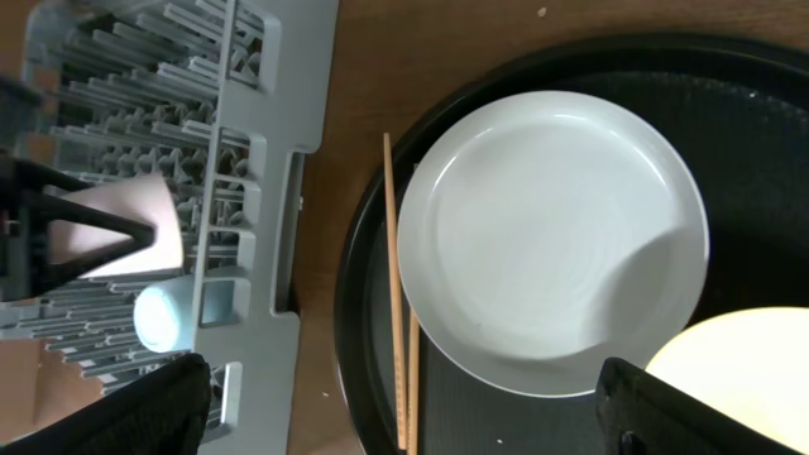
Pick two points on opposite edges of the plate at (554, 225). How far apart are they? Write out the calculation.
Real size ≈ 18.4 cm
Edge pixels: (415, 310), (688, 173)
Size in pixels = sqrt((688 - 415)^2 + (310 - 173)^2) = 305 px
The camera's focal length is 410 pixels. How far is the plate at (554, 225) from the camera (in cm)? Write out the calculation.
Distance from the camera = focal length * real size / size in pixels = 410 * 18.4 / 305 = 24.7 cm
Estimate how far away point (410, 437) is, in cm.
30.7
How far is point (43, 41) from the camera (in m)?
0.57
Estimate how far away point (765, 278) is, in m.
0.20
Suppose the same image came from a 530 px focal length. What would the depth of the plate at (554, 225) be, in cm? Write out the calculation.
Distance from the camera = focal length * real size / size in pixels = 530 * 18.4 / 305 = 32.0 cm
